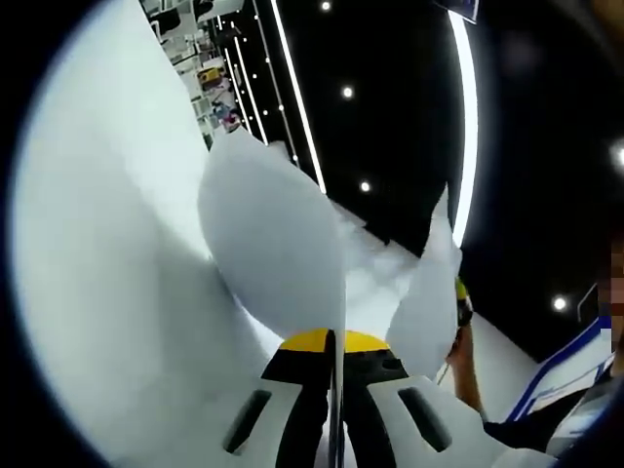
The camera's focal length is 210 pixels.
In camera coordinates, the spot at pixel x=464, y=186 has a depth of 166.2 centimeters.
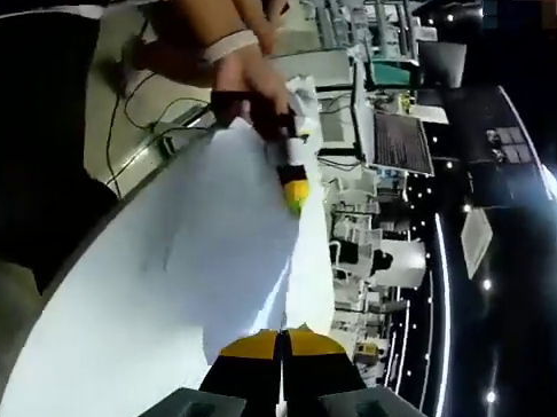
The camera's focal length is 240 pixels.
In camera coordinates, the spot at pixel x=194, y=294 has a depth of 24.8 centimeters.
